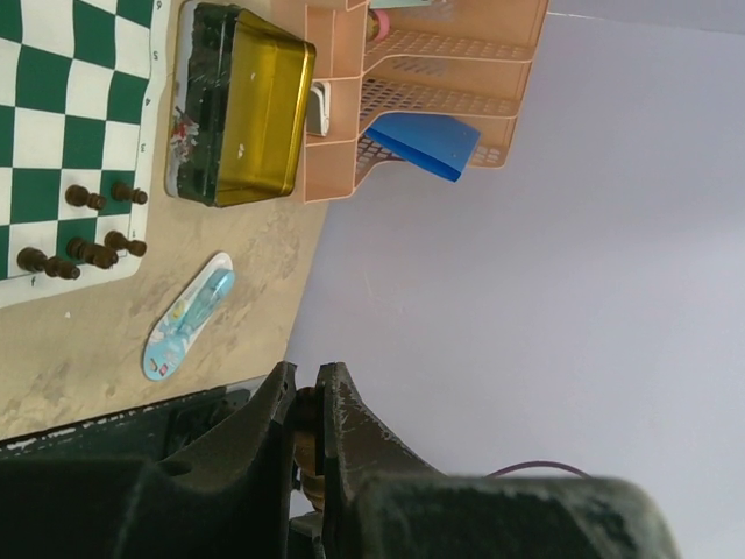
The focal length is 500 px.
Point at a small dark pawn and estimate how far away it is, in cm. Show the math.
Location: (116, 241)
Edges: (105, 236), (146, 250)
Span in pixels = √((146 − 105)² + (250 − 236)²) = 43 px
Real span ≈ 3.6 cm
Distance = focal length × real span ÷ span in pixels = 500 × 3.6 ÷ 43 = 41.9 cm
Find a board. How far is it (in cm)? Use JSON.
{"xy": [2, 90], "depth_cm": 29.3}
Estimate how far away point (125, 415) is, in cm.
50.0
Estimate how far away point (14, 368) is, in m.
0.360
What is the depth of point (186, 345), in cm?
57.2
